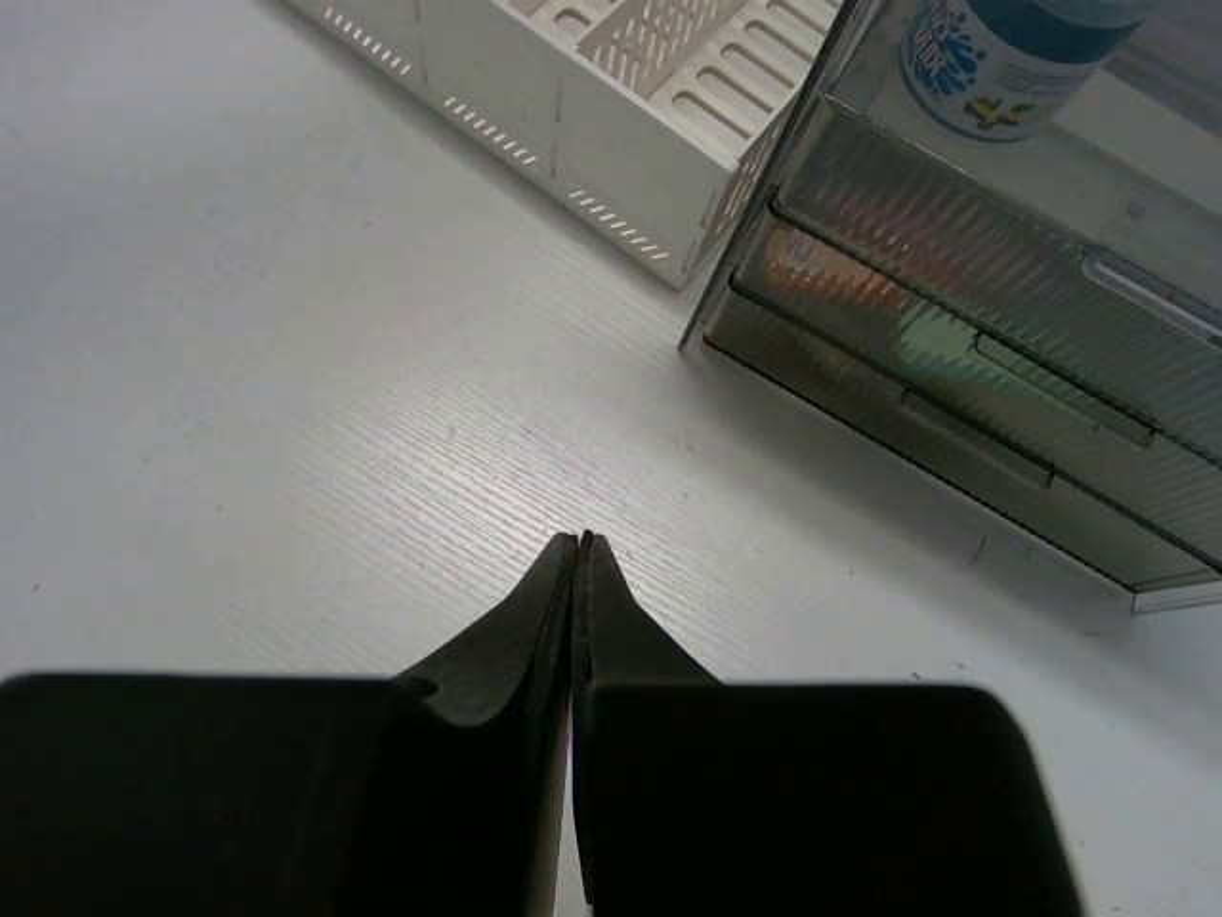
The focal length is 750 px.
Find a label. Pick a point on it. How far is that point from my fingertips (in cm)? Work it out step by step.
Where the fingertips would meet: pixel (579, 553), depth ≈ 14.9 cm
Label: pixel (986, 90), depth ≈ 25.1 cm
Ahead = object depth − fingertip depth = 25.1 − 14.9 = 10.2 cm
Right of the fingertips ≈ 13.3 cm
Down from the fingertips ≈ -14.5 cm
Distance = √(ahead² + right² + down²) = √(10.2² + 13.3² + (-14.5)²) = 22.2 cm
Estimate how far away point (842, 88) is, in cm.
21.1
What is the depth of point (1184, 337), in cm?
21.9
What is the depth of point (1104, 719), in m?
0.330
